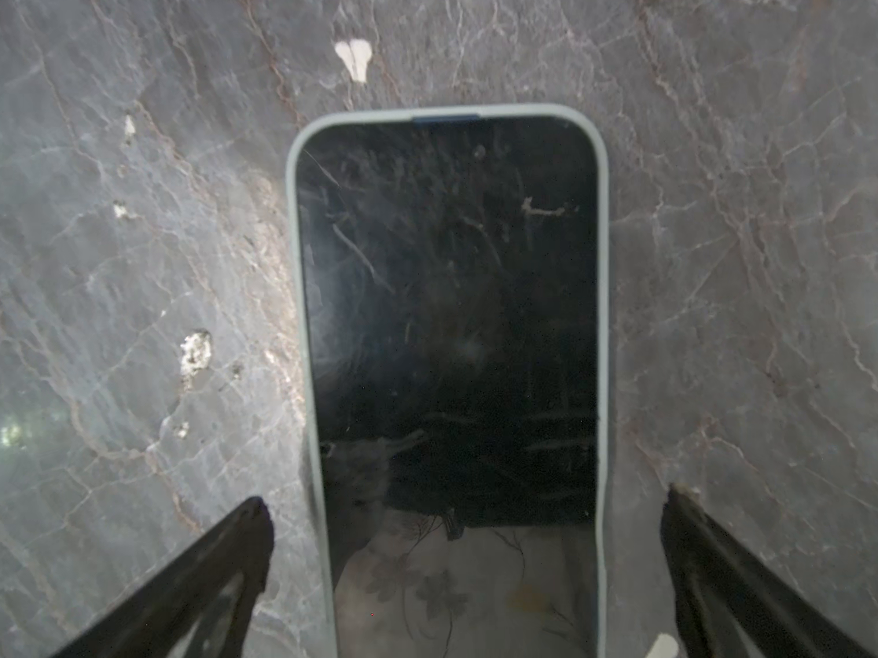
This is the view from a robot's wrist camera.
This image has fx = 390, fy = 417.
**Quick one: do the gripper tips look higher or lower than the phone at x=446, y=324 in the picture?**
lower

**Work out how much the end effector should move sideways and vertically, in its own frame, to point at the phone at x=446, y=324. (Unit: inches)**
0.1 inches to the left / 1.5 inches up

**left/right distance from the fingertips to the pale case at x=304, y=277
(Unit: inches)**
1.4 inches to the left

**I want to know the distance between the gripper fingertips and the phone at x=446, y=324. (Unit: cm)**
4.4 centimetres

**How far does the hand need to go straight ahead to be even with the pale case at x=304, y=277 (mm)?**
24 millimetres

